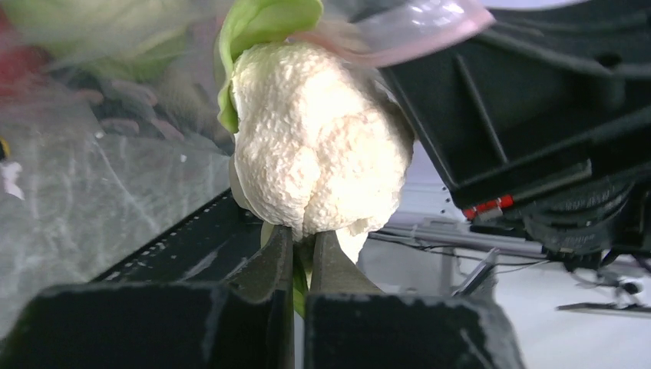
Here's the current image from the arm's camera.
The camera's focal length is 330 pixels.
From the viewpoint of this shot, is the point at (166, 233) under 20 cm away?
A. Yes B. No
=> B
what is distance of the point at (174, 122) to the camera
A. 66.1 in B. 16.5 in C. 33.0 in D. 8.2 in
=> B
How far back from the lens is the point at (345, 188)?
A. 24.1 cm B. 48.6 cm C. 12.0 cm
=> C
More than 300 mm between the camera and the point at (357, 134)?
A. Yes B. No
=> B
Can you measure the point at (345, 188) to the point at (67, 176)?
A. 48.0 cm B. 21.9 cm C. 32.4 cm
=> C
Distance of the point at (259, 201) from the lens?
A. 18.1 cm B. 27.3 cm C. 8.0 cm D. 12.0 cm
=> D
